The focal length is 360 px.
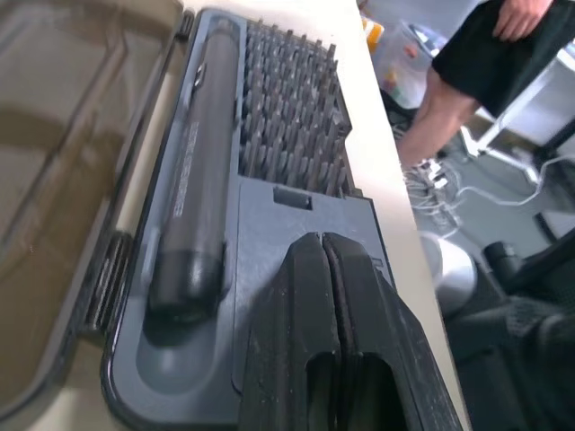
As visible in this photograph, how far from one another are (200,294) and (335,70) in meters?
0.169

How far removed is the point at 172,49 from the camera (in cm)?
18.2

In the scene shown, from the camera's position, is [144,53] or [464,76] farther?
[464,76]

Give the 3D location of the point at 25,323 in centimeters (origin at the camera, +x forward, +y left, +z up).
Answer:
(8.2, 6.1, -2.5)

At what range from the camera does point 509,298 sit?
0.911 feet

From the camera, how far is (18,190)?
106 mm

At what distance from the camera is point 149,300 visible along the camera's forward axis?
85 millimetres

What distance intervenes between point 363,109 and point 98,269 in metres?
0.180

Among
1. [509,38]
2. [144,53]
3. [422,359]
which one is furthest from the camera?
[509,38]

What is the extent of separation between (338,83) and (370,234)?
107 millimetres

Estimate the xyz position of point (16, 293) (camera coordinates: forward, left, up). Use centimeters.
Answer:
(8.6, 6.7, -1.9)

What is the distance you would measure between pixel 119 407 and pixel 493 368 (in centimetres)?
23.6

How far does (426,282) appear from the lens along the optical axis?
0.148 metres

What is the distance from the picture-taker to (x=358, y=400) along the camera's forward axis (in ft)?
0.189

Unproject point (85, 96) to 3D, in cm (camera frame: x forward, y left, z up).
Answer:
(13.9, 8.0, 4.8)

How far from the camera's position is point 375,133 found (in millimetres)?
210

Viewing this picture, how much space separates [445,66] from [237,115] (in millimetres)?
876

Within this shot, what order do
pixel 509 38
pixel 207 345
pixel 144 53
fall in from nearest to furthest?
1. pixel 207 345
2. pixel 144 53
3. pixel 509 38

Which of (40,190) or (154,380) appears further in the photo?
(40,190)

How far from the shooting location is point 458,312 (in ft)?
0.995

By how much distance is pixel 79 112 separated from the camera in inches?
5.20

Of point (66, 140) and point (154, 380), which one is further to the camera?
point (66, 140)
